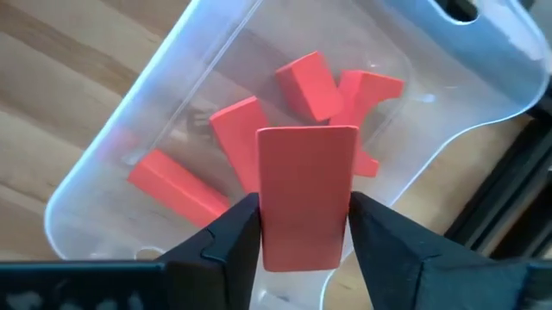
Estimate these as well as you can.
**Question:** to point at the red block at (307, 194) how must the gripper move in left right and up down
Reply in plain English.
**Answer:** The offset is 0.1 inches left and 0.5 inches up.

